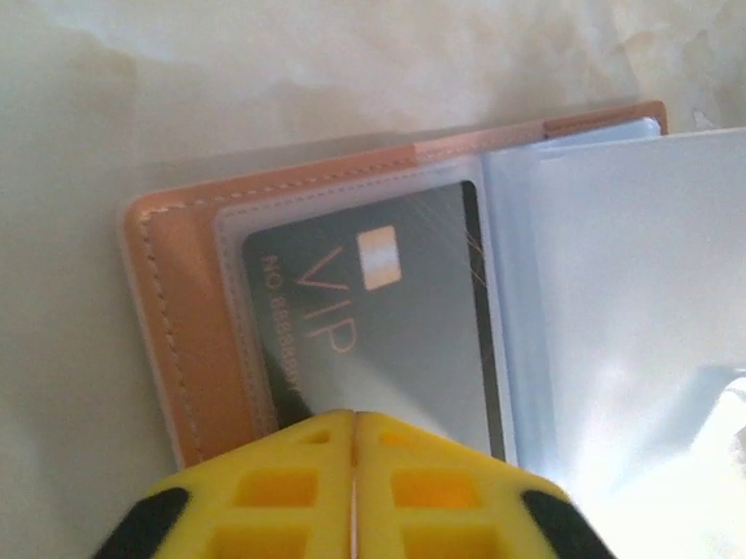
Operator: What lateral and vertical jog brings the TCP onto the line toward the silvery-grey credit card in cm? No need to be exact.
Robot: Approximately 0 centimetres to the right and 2 centimetres up.
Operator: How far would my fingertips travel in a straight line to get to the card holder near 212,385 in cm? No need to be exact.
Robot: 3 centimetres, roughly.
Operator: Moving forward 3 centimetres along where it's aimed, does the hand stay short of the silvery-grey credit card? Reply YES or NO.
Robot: NO.
